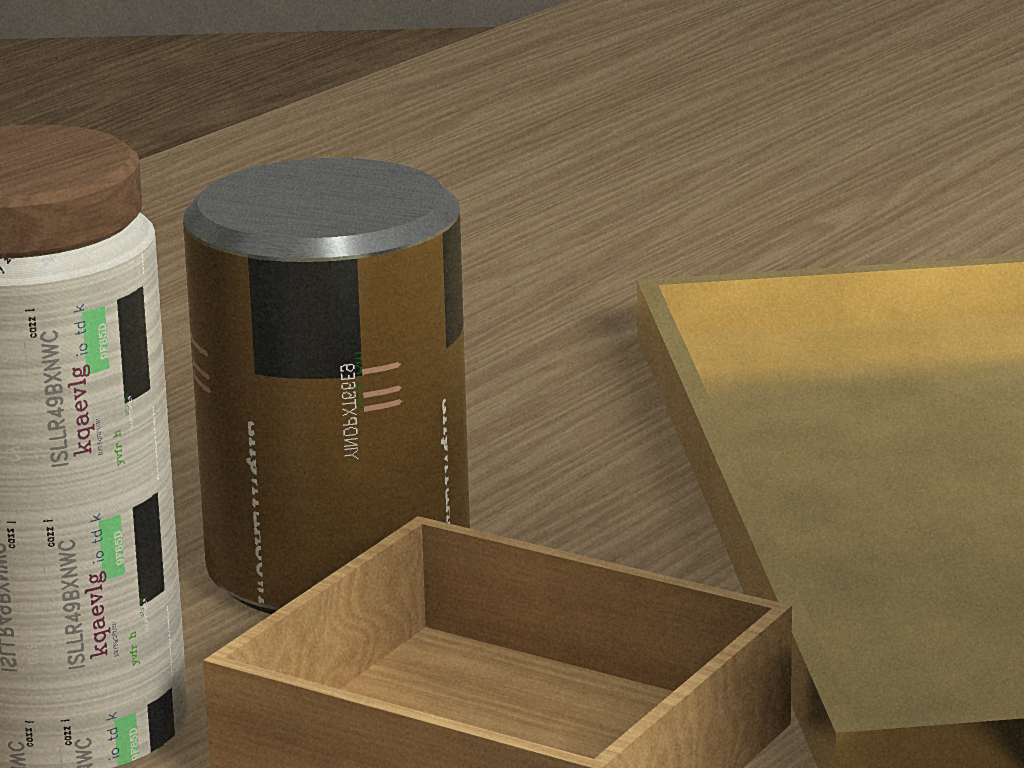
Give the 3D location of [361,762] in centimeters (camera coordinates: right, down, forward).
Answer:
(-3.6, 9.0, 76.0)

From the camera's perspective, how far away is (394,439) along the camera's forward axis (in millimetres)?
850

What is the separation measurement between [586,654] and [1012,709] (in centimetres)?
11.8

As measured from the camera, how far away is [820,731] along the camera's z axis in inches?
30.76

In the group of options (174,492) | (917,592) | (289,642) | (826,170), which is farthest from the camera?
(826,170)

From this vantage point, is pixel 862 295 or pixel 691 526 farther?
pixel 862 295

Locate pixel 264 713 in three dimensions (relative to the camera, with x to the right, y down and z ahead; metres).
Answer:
(-0.059, 0.079, 0.772)

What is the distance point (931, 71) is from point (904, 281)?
29.4cm

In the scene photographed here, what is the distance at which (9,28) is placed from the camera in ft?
12.503

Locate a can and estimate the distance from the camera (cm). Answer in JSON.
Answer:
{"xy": [323, 367], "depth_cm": 83.7}

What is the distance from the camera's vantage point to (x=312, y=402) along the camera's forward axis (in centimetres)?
84.1

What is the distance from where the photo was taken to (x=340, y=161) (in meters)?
0.885

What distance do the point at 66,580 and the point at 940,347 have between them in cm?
37.1

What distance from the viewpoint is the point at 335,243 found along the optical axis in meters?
0.827

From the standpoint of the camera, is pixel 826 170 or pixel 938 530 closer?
pixel 938 530

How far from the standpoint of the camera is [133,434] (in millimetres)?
760

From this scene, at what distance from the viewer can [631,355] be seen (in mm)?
1043

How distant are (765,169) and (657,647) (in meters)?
0.428
